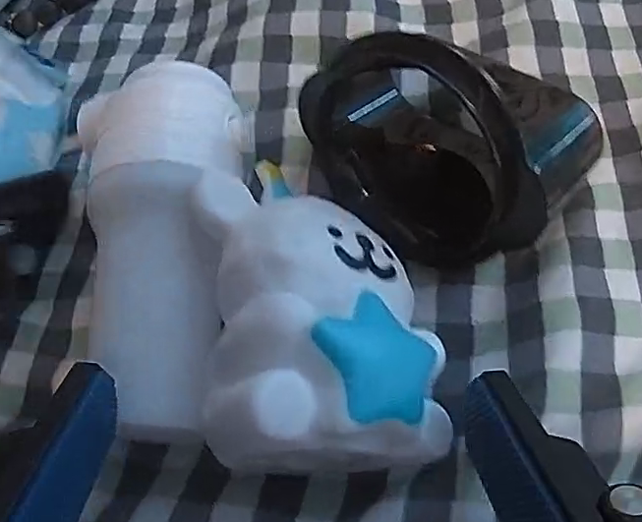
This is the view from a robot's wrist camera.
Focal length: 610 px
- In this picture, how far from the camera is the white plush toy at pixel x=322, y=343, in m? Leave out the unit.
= 0.106
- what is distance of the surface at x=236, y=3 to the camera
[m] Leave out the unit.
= 0.214
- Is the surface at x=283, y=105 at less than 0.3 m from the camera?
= yes
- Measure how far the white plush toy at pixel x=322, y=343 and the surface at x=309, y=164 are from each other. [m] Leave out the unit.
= 0.083
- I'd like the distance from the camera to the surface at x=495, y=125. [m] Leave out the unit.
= 0.125
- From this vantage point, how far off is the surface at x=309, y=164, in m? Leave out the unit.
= 0.177
